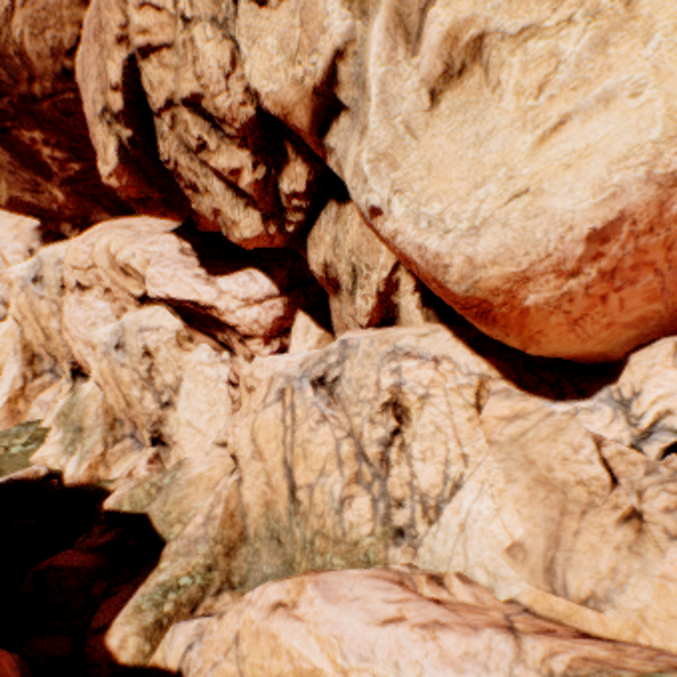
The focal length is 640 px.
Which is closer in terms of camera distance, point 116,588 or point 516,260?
point 516,260

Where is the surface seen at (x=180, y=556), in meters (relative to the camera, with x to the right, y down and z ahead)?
(-4.39, 6.09, 16.89)

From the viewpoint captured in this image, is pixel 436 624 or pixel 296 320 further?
pixel 296 320

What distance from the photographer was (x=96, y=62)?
2244cm

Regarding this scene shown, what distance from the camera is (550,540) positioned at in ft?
41.9

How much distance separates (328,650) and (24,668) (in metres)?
7.83

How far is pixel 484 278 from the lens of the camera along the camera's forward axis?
11926 millimetres

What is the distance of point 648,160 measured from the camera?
40.2 feet

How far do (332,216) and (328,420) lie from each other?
20.2ft

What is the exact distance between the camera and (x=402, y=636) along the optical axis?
11.2 m

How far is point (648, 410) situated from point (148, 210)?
650 inches

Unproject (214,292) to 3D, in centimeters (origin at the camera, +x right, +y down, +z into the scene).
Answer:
(-455, -155, 2345)

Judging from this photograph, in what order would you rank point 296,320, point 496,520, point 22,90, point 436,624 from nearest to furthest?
point 436,624 → point 496,520 → point 296,320 → point 22,90

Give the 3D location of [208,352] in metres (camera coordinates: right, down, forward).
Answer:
(-5.53, 0.71, 26.88)

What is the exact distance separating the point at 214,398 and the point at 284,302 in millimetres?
5538

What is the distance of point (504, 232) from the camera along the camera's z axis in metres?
11.9

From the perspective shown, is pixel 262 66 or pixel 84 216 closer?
pixel 262 66

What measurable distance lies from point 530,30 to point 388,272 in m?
6.30

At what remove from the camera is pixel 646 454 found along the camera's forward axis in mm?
13552

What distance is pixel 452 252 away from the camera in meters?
12.2

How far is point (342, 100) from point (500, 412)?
25.6 feet

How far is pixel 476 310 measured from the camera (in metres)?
12.8

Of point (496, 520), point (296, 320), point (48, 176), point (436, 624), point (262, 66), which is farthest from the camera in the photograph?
point (48, 176)
